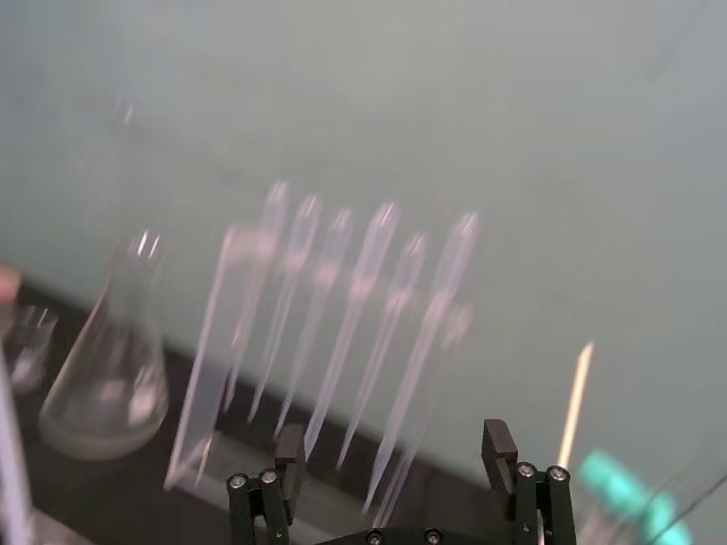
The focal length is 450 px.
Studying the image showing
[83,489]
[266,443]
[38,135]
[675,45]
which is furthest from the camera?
[38,135]

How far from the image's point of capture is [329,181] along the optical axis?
0.692 metres

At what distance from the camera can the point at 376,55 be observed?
25.14 inches

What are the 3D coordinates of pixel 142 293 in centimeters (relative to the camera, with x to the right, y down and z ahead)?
(-16.0, 1.0, 31.6)

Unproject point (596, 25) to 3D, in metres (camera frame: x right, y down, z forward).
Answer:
(0.290, -0.323, 0.561)

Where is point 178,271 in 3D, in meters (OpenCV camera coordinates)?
(-0.339, -0.014, 0.799)

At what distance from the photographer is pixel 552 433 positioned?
2.205ft

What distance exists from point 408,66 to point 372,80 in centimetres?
5.5

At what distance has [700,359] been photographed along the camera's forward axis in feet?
1.967

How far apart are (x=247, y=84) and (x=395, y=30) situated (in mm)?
244

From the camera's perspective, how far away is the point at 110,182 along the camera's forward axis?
0.800 metres

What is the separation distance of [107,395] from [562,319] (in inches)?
22.28

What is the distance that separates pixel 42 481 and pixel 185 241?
1.784 feet

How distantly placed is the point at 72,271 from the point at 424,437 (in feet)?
2.416

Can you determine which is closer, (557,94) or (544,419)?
(557,94)

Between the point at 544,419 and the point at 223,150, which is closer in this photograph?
the point at 544,419

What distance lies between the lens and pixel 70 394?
12.34 inches

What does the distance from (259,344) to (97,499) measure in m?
0.492

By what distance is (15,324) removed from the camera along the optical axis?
36.1cm

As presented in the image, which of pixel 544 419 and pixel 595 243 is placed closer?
pixel 595 243

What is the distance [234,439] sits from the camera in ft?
1.230

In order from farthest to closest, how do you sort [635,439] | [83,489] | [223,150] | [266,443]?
1. [223,150]
2. [635,439]
3. [266,443]
4. [83,489]

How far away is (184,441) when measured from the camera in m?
0.314
